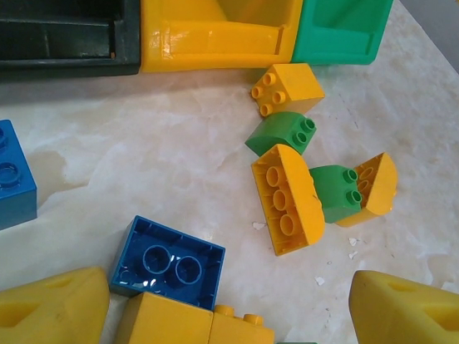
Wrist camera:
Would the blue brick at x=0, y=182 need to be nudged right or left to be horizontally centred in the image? Right
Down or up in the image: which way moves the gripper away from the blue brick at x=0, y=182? Down
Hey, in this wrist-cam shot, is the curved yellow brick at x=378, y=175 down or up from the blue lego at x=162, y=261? Up
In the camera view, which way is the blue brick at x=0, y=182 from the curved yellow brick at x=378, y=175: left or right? Left
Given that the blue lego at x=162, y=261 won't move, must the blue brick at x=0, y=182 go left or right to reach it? Right
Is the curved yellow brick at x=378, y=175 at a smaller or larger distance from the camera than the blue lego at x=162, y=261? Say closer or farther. Farther
